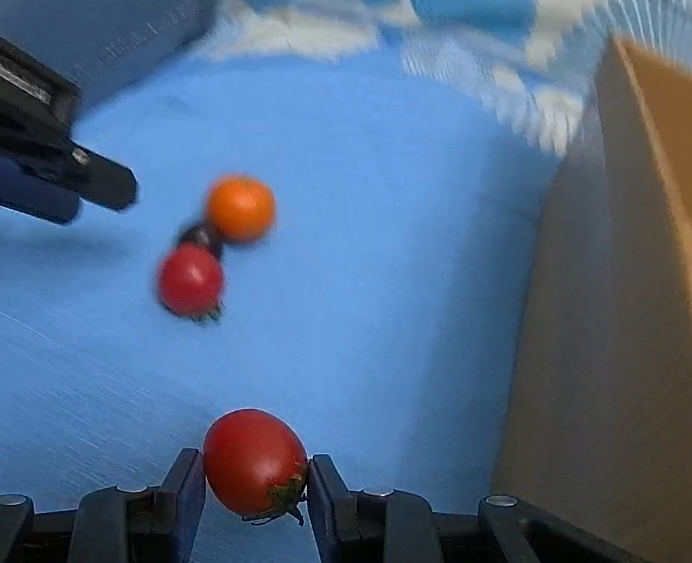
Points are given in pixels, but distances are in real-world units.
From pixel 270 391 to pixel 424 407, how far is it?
7.0cm

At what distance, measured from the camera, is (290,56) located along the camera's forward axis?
0.489 metres

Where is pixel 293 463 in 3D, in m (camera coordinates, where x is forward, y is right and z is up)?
(0.129, -0.012, -0.044)

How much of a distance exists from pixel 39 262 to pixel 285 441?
20.2 cm

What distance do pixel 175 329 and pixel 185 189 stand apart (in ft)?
0.360

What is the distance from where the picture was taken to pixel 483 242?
1.119ft

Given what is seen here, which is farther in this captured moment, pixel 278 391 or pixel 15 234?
pixel 15 234

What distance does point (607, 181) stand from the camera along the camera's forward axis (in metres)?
0.235

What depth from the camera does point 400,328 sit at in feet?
0.916

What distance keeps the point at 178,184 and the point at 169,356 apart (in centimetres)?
13.1

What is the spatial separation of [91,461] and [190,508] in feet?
0.385

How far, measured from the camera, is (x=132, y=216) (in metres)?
0.301

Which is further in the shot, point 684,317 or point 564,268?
point 564,268

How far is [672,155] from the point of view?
34.0 cm

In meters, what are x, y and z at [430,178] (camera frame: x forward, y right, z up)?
(0.376, 0.059, 0.070)

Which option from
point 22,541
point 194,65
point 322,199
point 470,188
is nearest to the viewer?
point 22,541

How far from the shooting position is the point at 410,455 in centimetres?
22.7

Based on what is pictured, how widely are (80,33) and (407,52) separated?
0.320 m

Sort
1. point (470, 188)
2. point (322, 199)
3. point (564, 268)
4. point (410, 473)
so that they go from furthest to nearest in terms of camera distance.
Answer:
point (470, 188) > point (322, 199) > point (564, 268) > point (410, 473)

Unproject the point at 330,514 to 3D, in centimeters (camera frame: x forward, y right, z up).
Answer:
(10.0, -0.2, -4.4)

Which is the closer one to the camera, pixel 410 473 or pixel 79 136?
pixel 410 473

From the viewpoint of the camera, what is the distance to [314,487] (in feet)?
0.383

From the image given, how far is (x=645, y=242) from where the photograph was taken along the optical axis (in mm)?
171
